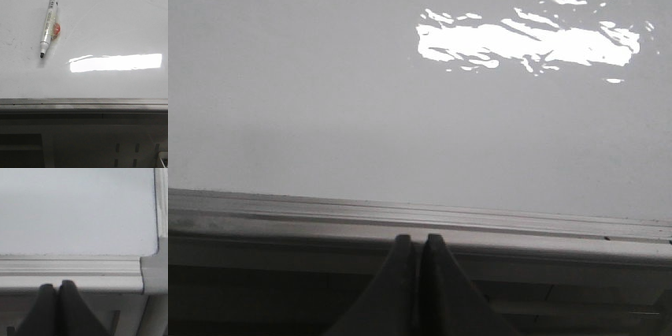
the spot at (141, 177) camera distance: 21.0 centimeters
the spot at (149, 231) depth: 20.6 centimeters
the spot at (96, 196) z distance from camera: 20.4 centimeters
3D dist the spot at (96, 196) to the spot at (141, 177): 3.2 centimeters
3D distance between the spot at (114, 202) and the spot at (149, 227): 2.7 centimeters
